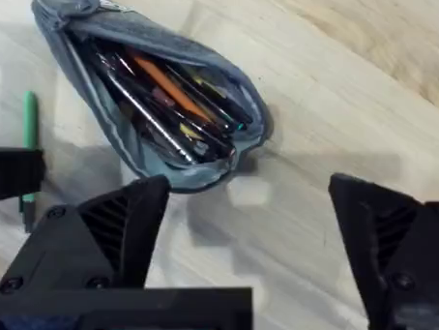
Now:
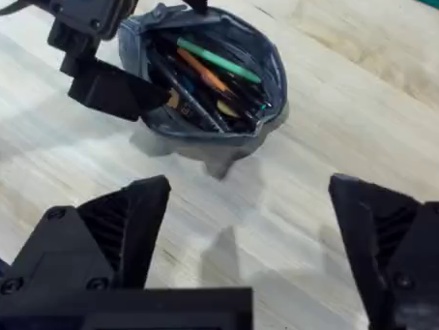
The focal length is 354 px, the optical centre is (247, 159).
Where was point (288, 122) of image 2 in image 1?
[272, 137]
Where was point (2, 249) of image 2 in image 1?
out of view
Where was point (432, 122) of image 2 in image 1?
out of view
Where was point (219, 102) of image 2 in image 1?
[182, 121]
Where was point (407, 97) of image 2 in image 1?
[422, 101]
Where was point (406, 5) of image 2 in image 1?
out of view
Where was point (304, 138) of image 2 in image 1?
[291, 157]
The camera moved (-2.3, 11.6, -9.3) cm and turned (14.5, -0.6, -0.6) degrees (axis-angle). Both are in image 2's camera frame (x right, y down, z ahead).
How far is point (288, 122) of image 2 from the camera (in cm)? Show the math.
In image 1: (272, 137)
Lens distortion: small
Without the rotation = (272, 137) rotated by (-14.5, 0.6, 0.6) degrees = (276, 228)
Disparity in y = 228 - 122 = 106 px
Pixels from centre = 228 - 159 = 69 px
Depth = (focal length · move down - pixels from centre · move ahead) / disparity = (354 · 11.6 - 69 · (-9.3)) / 106 = (4106.4 - (-641.7)) / 106 = 4748.1 / 106 = 44.8 cm
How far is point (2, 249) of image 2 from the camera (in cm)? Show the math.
In image 1: out of view, so can't triangulate
Depth ≈ 42.3 cm
